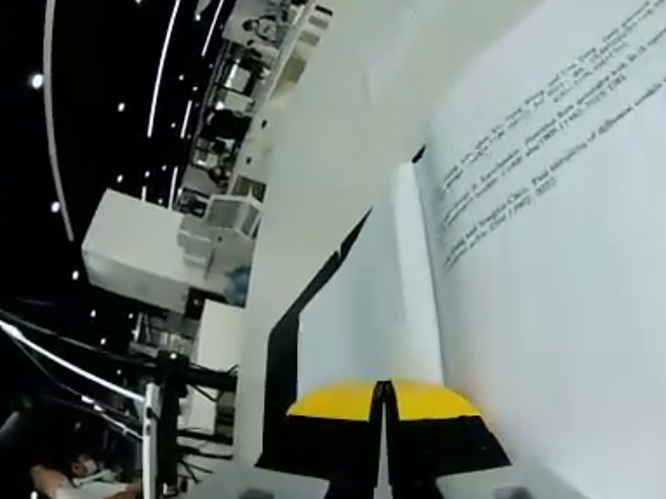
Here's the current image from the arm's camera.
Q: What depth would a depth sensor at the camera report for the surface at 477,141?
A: around 4.8 inches
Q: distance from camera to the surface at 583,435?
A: around 2.3 inches
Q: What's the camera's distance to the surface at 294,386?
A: around 11.0 inches
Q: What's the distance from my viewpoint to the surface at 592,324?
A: around 2.6 inches
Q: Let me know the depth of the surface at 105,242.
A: around 150.3 inches
